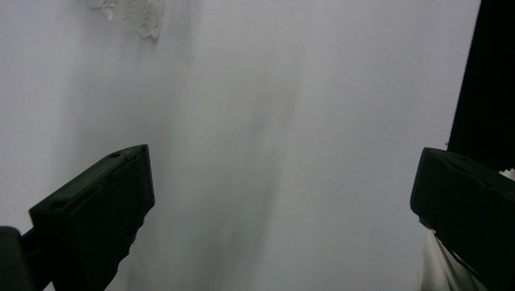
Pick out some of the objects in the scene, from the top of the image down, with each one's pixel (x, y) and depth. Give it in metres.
- black object: [482, 129], 0.206 m
- black object: [470, 206], 0.080 m

